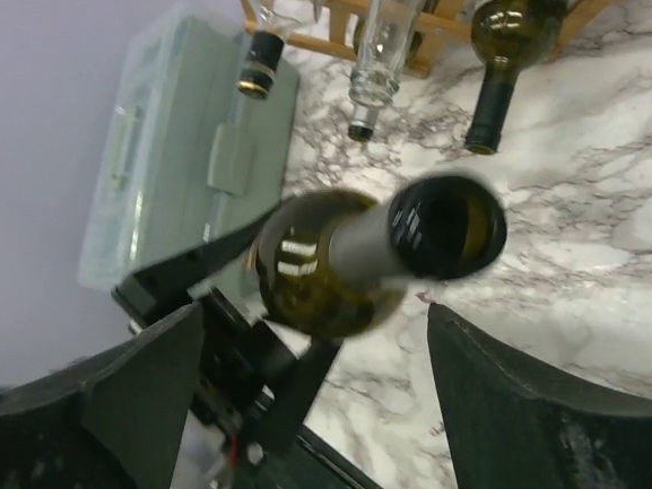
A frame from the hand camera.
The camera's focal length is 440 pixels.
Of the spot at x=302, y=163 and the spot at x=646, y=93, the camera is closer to the spot at x=646, y=93.
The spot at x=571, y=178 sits 399 millimeters from the camera.
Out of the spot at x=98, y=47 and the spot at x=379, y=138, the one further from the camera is the spot at x=98, y=47.
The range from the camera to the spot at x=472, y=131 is 374 millimeters.
